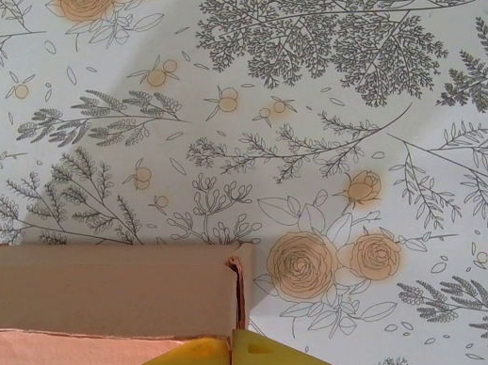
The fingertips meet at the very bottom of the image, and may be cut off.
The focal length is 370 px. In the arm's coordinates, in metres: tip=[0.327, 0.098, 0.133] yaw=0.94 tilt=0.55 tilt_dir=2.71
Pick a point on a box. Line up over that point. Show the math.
Box: pixel (28, 317)
Going straight down, the gripper lands at: (252, 293)
Error right in the image ~ -0.058 m
Error up in the image ~ 0.008 m, ignoring height (the point only appears below the landing spot because of the viewpoint)
Image right, in the arm's axes = (cos(yaw), sin(yaw)) = (cos(0.94), sin(0.94)) = (0.590, 0.808)
Image up, in the arm's axes = (-sin(yaw), cos(yaw)) = (-0.808, 0.590)
Move = error right * image right + error up * image up = -0.058 * (0.590, 0.808) + 0.008 * (-0.808, 0.590) = (-0.041, -0.042) m
New position = tip + move = (0.327, 0.098) + (-0.041, -0.042) = (0.286, 0.056) m
Length of the move = sqrt((-0.041)**2 + (-0.042)**2) = 0.059 m
Lined up to begin with (within 0.02 m)? 0.059 >= 0.02, so no
